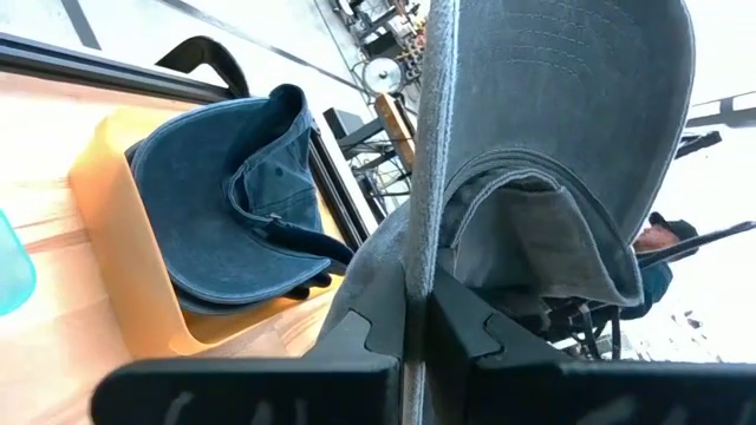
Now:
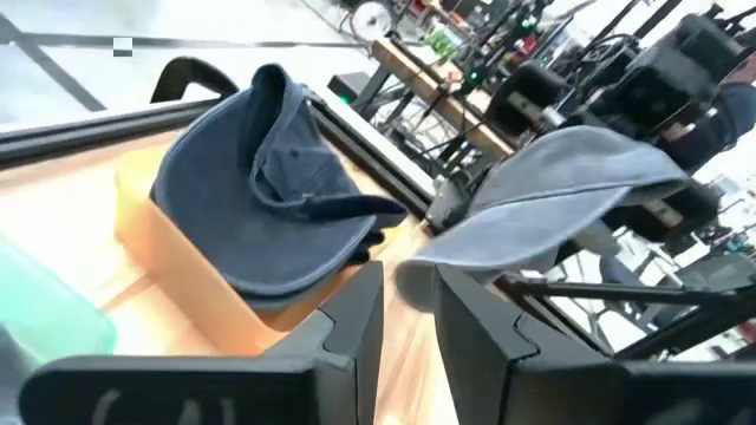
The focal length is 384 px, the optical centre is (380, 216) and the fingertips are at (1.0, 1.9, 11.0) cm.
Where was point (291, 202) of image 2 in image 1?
[258, 216]
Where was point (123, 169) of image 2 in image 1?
[111, 119]
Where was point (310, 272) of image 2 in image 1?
[249, 291]
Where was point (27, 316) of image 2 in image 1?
out of view
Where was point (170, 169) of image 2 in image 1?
[159, 141]
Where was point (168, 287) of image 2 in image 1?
[100, 251]
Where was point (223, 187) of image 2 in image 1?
[201, 178]
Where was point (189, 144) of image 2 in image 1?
[188, 125]
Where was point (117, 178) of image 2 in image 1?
[101, 125]
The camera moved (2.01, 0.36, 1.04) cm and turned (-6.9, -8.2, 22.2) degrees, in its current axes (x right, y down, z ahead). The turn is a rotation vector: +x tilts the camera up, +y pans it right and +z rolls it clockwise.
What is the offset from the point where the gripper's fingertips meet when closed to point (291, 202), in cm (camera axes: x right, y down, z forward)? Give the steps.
In image 1: (258, 216)
Lens distortion: small
Corrected for the turn = (258, 216) rotated by (6.9, 8.2, -22.2) degrees = (315, 206)
Disparity in x = 315 - 291 = 24 px
Pixels from centre = 315 - 380 = -65 px
Depth = (focal length * move right - pixels from centre * move ahead) / disparity = (384 * 2.01 - (-65) * 1.04) / 24 = (771.84 - (-67.6)) / 24 = 839.44 / 24 = 35.0 cm
Right of the camera = (x - centre x) * depth / focal length = (291 - 380) * 35.0 / 384 = -8.1 cm
Down from the camera = (y - centre y) * depth / focal length = (202 - 216) * 35.0 / 384 = -1.3 cm
Offset = (right, down, depth) - fingertips = (-8.1, -1.3, 35.0) - (1.0, 1.9, 11.0) = (-9.1, -3.2, 24.0) cm
If I closed now, would that point be between the fingertips? no
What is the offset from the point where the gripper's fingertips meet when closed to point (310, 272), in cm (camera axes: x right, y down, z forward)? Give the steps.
In image 1: (249, 291)
Lens distortion: small
Corrected for the turn = (249, 291) rotated by (6.9, 8.2, -22.2) degrees = (336, 274)
Disparity in x = 336 - 310 = 26 px
Pixels from centre = 336 - 380 = -44 px
Depth = (focal length * move right - pixels from centre * move ahead) / disparity = (384 * 2.01 - (-44) * 1.04) / 26 = (771.84 - (-45.76)) / 26 = 817.6 / 26 = 31.4 cm
Right of the camera = (x - centre x) * depth / focal length = (310 - 380) * 31.4 / 384 = -5.7 cm
Down from the camera = (y - centre y) * depth / focal length = (272 - 216) * 31.4 / 384 = 4.6 cm
Offset = (right, down, depth) - fingertips = (-5.7, 4.6, 31.4) - (1.0, 1.9, 11.0) = (-6.7, 2.7, 20.4) cm
If I closed now, would that point be between the fingertips? no
